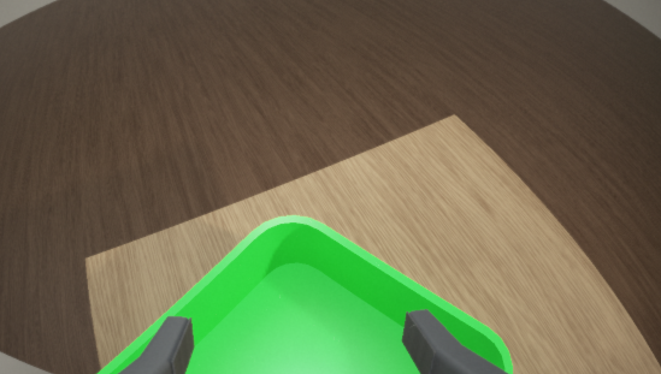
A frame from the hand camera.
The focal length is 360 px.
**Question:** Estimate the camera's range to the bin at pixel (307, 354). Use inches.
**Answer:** 12.1 inches.

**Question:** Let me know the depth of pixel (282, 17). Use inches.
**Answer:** 81.9 inches.

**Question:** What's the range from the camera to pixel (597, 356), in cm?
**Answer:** 29.6 centimetres.

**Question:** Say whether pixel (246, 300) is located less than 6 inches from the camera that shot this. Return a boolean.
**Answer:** False

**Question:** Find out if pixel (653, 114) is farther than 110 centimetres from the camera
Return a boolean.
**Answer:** True

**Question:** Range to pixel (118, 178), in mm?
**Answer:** 1238 millimetres.

